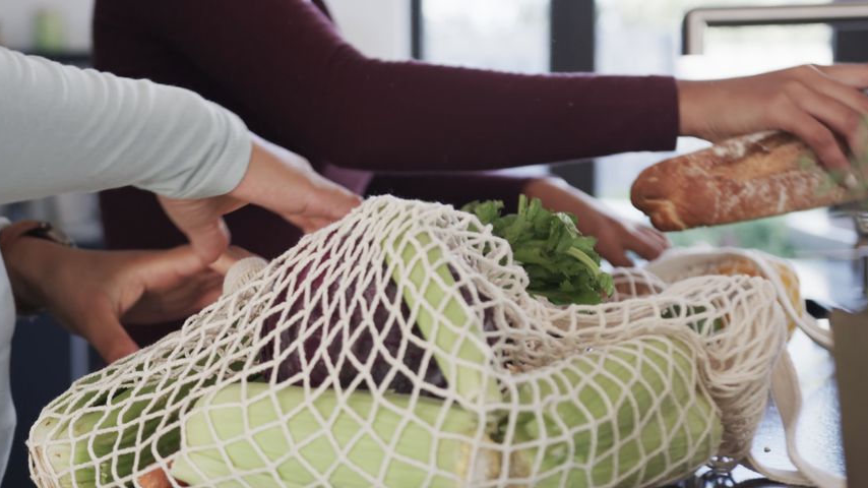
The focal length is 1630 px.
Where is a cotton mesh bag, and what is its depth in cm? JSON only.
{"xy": [418, 383], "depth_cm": 102.1}
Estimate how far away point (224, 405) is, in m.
1.07
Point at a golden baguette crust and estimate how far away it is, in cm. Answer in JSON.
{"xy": [735, 182], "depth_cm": 130.5}
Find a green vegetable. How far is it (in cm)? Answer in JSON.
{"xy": [333, 453], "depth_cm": 102.8}
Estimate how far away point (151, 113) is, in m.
1.21
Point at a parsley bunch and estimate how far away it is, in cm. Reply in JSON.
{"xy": [549, 250], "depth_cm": 122.4}
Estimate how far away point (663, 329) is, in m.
1.11
